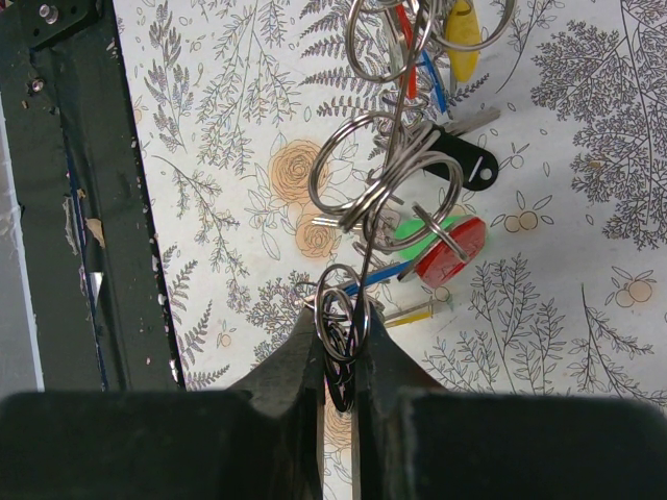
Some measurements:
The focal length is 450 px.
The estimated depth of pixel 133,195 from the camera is 12.7 inches.
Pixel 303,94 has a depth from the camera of 11.0 inches.
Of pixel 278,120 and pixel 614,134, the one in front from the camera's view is pixel 614,134.
